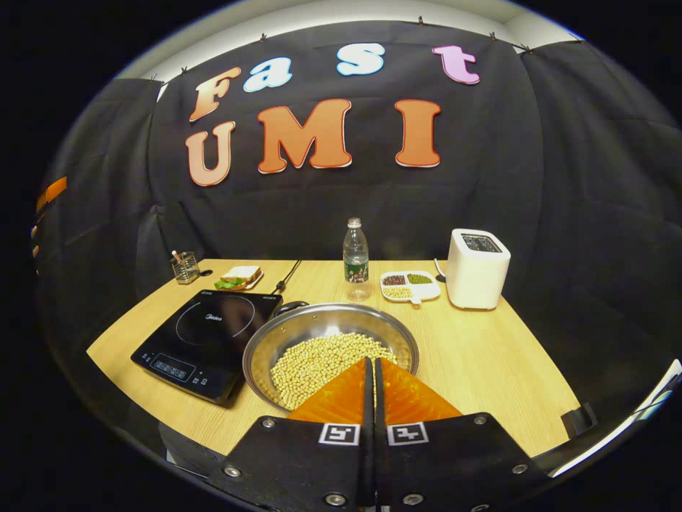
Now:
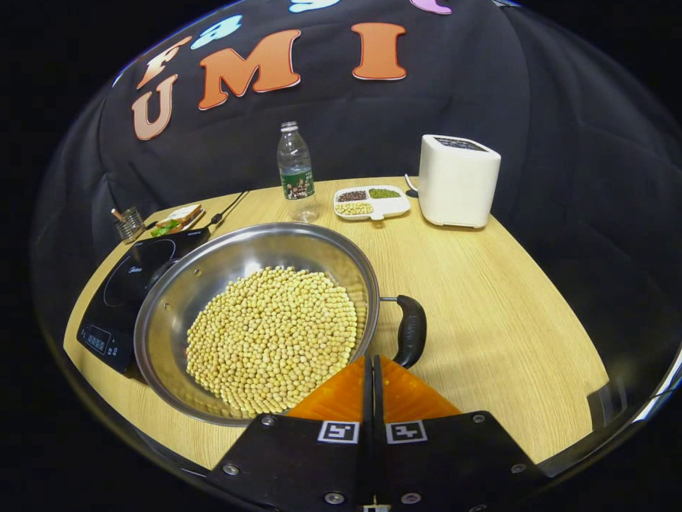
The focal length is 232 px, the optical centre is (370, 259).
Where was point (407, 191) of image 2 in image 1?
[437, 276]
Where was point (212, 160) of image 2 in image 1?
[267, 225]
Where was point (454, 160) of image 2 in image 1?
[475, 261]
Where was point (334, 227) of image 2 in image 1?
[383, 307]
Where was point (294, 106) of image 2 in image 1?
[346, 186]
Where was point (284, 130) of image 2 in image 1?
[350, 226]
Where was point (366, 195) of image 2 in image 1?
[405, 280]
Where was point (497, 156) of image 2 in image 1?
[508, 254]
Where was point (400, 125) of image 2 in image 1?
[432, 211]
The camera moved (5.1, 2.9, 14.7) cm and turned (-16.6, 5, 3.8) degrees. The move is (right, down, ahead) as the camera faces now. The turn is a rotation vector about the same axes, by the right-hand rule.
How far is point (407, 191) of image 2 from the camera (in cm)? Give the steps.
Match in image 1: (437, 276)
Lens distortion: too large to triangulate
Depth ≈ 55.2 cm
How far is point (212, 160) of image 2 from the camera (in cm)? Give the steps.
Match in image 1: (267, 225)
Lens distortion: too large to triangulate
Depth ≈ 59.2 cm
